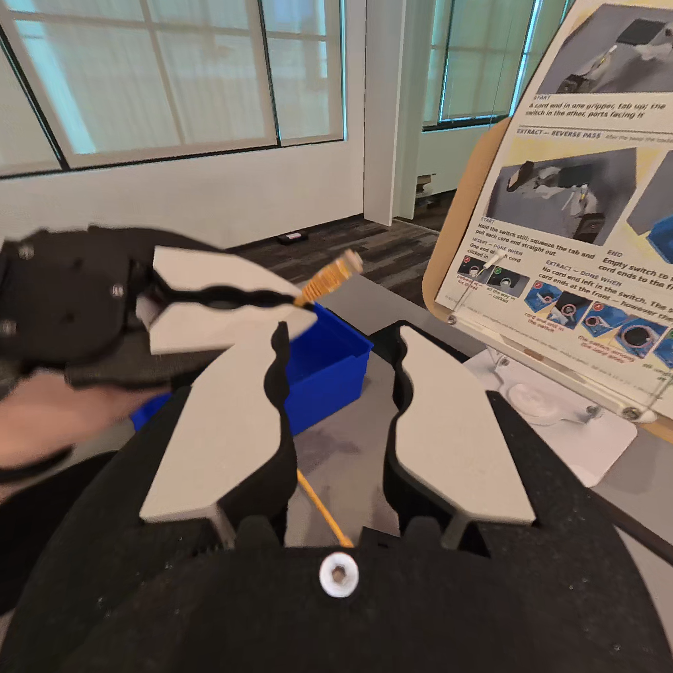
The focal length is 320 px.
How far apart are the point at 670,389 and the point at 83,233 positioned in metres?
0.43

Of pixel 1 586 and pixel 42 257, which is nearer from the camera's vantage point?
pixel 42 257

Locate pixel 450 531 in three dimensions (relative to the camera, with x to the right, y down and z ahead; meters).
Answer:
(0.023, 0.039, 0.061)

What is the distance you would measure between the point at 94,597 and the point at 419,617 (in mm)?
49

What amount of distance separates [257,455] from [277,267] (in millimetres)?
2724

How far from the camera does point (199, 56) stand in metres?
2.33

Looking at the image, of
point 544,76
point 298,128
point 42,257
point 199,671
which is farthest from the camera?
point 298,128

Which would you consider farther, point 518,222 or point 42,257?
point 518,222

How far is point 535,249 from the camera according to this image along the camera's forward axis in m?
0.34

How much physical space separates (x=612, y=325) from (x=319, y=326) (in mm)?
361

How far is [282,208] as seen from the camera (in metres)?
3.08

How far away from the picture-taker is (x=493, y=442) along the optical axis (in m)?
0.07

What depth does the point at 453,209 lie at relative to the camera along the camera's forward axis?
1.344 feet

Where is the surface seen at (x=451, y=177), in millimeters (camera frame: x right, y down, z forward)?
(1531, -2072, 4323)

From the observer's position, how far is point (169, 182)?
246.6cm

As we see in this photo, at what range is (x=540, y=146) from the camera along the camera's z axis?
0.33 meters

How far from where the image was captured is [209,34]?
2321mm

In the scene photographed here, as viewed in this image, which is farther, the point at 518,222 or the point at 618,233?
the point at 518,222

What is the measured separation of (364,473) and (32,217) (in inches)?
107.80

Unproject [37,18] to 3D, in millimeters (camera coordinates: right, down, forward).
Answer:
(-1606, -1704, 1861)

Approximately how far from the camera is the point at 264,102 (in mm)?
2691

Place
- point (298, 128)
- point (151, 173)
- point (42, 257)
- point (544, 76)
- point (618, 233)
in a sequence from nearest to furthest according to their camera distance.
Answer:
point (42, 257), point (618, 233), point (544, 76), point (151, 173), point (298, 128)

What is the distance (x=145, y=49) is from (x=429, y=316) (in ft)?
8.87
